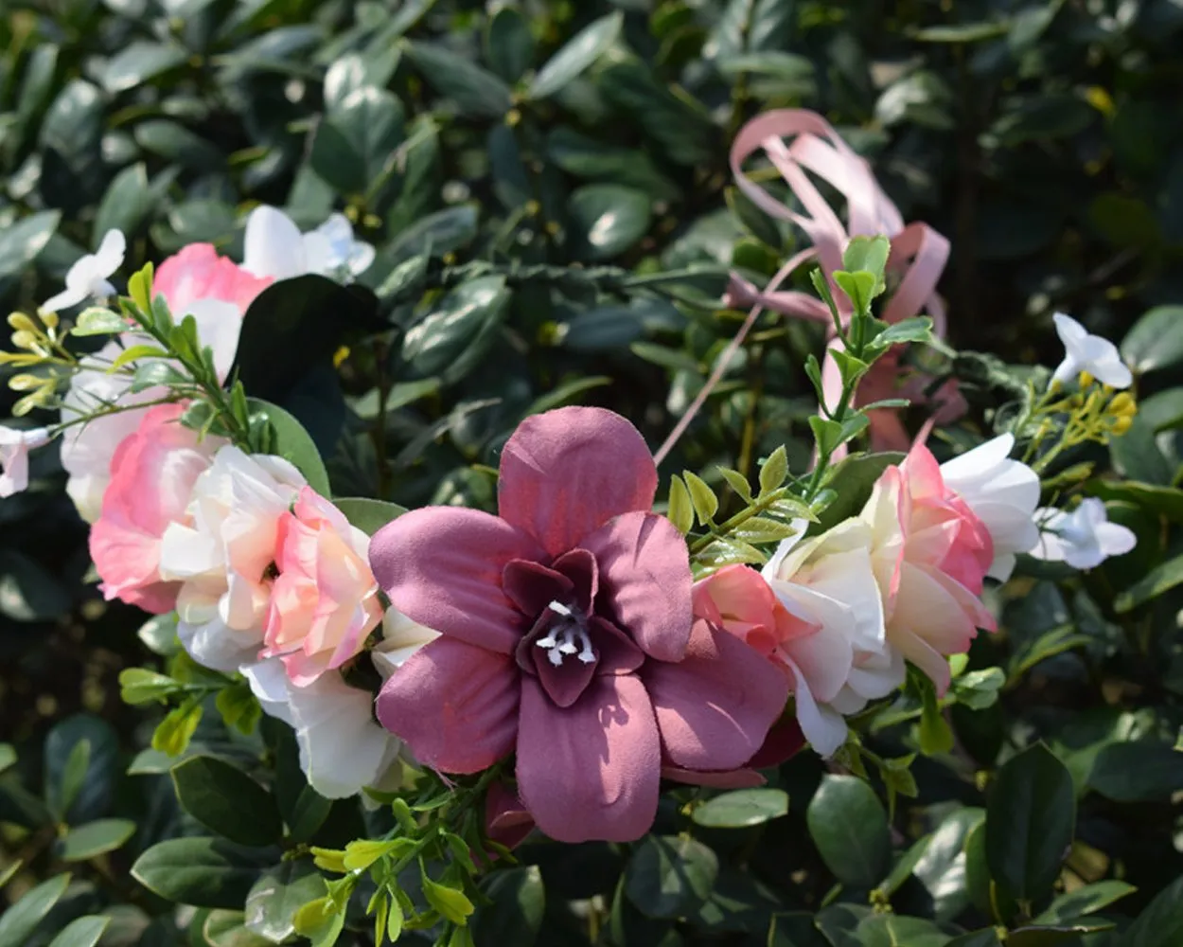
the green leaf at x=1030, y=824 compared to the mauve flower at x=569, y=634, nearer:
the mauve flower
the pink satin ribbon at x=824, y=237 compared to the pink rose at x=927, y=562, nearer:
the pink rose
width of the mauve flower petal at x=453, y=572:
4.0 centimeters
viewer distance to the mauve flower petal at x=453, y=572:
44.1 centimeters
